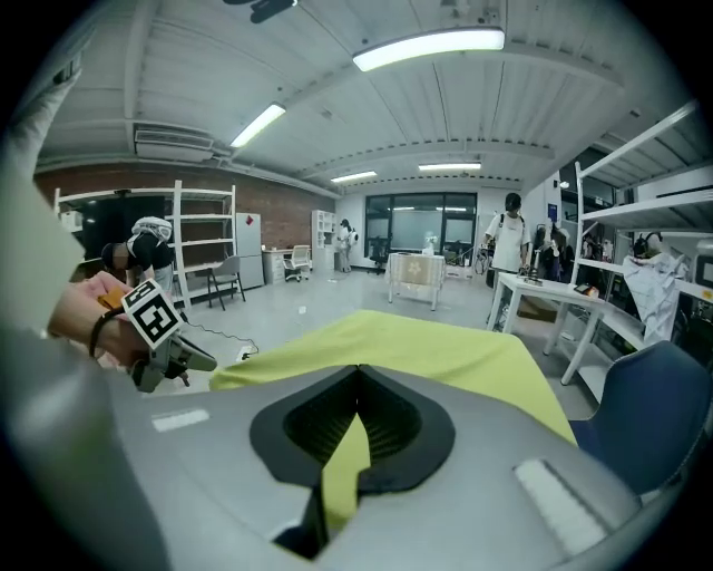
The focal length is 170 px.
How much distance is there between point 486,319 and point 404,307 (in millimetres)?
1205

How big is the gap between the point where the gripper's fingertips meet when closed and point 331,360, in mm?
345

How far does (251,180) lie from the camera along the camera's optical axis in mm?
3042

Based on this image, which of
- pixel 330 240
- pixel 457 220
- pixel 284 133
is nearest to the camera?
pixel 284 133

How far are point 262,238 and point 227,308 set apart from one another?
2164mm

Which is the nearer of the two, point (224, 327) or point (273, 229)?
point (224, 327)

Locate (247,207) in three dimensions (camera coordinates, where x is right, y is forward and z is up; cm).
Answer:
(-252.3, 317.1, 169.0)

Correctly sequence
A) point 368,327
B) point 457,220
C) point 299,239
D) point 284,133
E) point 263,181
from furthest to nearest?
point 299,239 > point 457,220 > point 263,181 > point 284,133 > point 368,327

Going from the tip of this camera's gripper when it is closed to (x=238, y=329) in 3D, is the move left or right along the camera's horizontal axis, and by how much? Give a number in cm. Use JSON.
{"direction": "left", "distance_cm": 134.9}

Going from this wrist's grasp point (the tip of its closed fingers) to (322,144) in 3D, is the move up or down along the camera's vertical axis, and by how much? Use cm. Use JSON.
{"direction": "up", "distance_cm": 269.0}

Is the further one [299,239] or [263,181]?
[299,239]

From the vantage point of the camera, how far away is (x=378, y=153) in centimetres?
282.7

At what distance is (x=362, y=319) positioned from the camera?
0.623 metres

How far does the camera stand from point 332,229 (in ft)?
17.677

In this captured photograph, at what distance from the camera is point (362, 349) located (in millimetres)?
455

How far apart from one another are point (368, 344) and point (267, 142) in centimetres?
372.2

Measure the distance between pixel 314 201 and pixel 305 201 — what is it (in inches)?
14.07

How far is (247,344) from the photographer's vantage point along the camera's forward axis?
1.386 m

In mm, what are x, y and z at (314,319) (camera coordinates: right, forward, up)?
(-564, 2005, -445)

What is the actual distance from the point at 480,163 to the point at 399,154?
58.40 inches

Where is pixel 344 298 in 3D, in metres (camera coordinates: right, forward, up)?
(-0.264, 2.804, -0.251)

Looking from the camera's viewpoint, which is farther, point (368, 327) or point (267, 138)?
point (267, 138)

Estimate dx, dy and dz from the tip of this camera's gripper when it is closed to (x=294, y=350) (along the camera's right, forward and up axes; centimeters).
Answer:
(-18.1, 33.7, -14.0)

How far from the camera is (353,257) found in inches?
216.54

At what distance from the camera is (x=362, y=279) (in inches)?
165.37

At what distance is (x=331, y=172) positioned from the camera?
390.7 centimetres

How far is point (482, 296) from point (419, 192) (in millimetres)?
3135
